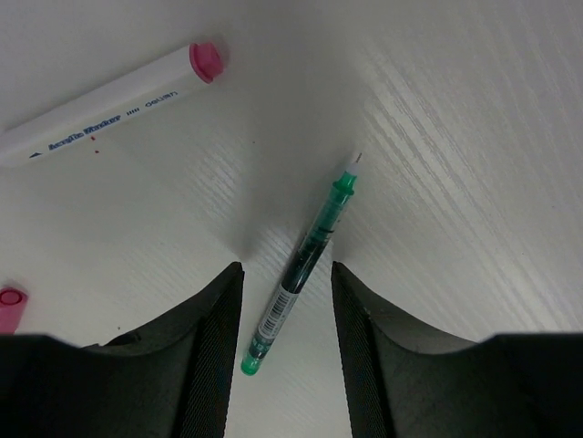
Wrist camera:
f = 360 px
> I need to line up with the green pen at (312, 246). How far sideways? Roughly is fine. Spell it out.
right by one centimetre
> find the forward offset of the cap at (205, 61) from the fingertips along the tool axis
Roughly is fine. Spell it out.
three centimetres
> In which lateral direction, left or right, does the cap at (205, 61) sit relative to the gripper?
left
